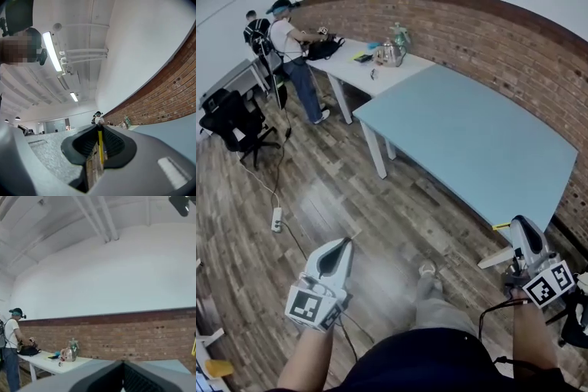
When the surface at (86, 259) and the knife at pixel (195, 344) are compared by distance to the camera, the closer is the knife at pixel (195, 344).
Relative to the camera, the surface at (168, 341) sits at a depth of 0.91 metres.
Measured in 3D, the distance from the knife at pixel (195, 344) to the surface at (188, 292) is 1.01 metres.
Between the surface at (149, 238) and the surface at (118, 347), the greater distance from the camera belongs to the surface at (149, 238).
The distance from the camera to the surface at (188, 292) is 0.89 metres.
